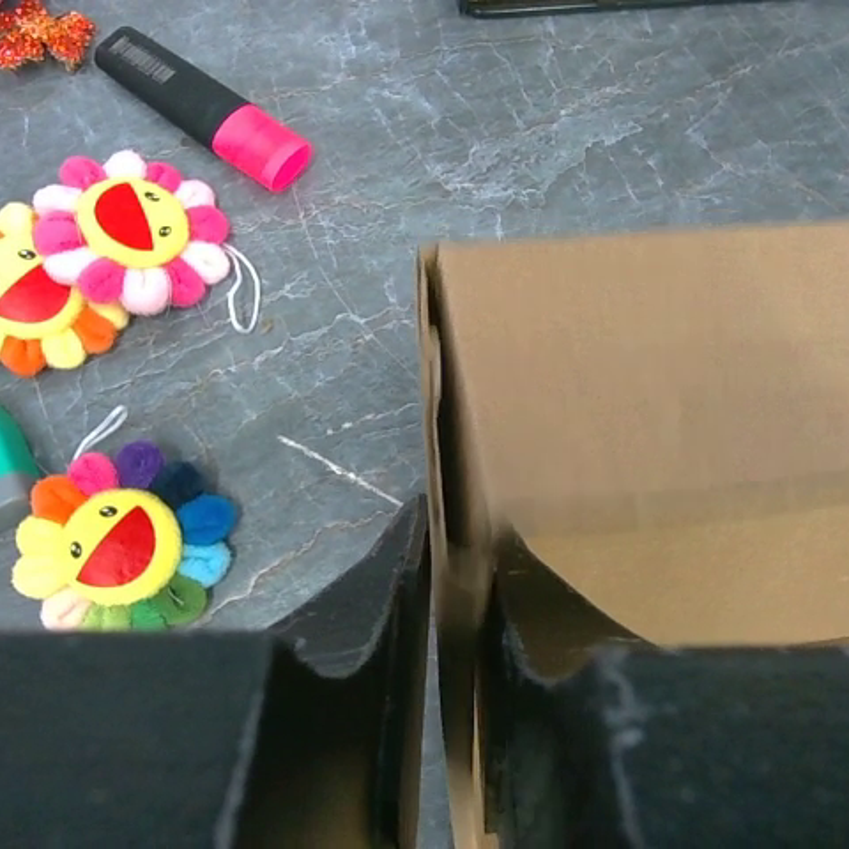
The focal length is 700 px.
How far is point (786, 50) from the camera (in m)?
0.33
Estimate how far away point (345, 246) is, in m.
0.29
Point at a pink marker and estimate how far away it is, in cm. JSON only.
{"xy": [230, 124], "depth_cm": 28.4}
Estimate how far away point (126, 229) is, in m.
0.26
